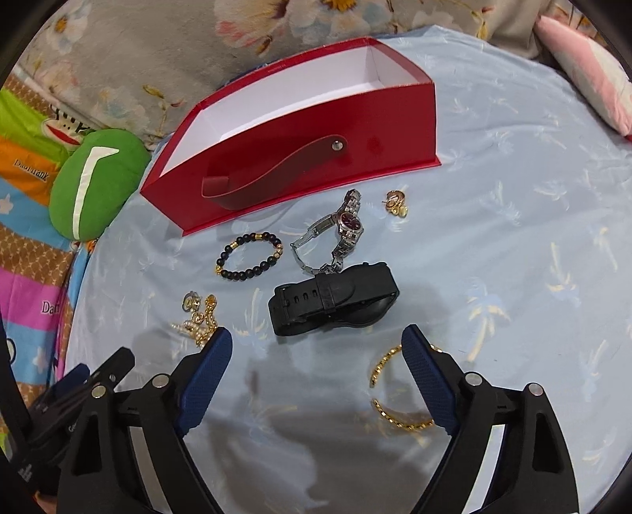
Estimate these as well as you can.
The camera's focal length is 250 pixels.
**Question:** The length of the silver watch is what?
A: 4 cm B: 1 cm C: 2 cm D: 6 cm
**Answer:** D

**Question:** Distance from the red box at pixel (x=334, y=115) to the silver watch at pixel (x=350, y=225)?
A: 6 cm B: 9 cm
**Answer:** B

**Question:** I'd like the distance from the camera to the red box.
A: 17 cm B: 35 cm C: 8 cm D: 73 cm
**Answer:** A

**Question:** camera to the silver watch distance pls
A: 38 cm B: 20 cm
**Answer:** B

